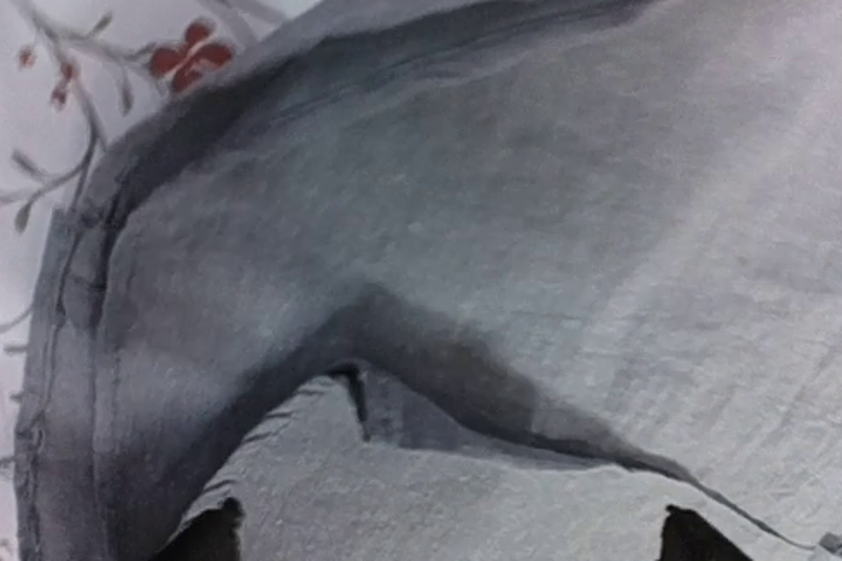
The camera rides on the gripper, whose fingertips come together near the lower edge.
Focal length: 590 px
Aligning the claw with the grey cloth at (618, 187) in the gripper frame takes 0.039 m to the right and 0.043 m up.
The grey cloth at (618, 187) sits 0.131 m from the camera.
